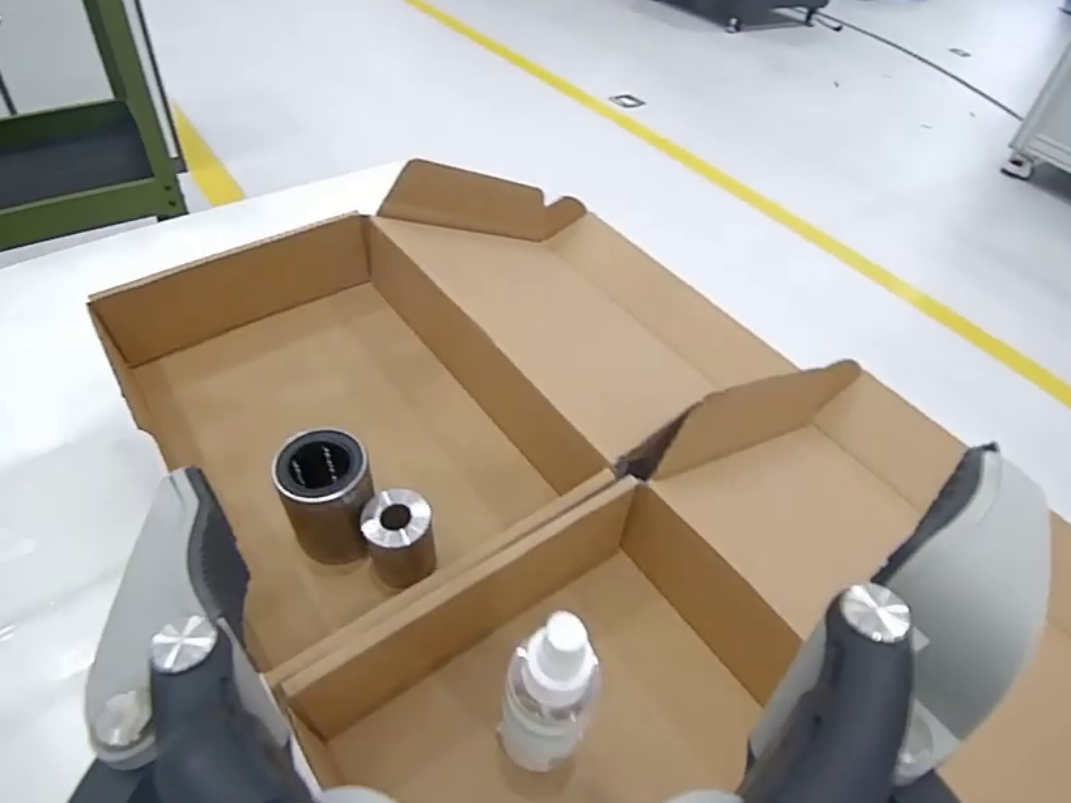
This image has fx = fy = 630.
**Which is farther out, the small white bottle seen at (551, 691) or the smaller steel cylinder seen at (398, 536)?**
The smaller steel cylinder is further.

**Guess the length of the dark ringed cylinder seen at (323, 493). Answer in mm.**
Looks like 81mm.

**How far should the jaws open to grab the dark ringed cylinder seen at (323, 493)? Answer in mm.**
46mm wide.

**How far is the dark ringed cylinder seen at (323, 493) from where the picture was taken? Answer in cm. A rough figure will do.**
The camera is 33cm from the dark ringed cylinder seen at (323, 493).

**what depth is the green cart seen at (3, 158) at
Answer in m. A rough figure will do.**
Around 0.98m.

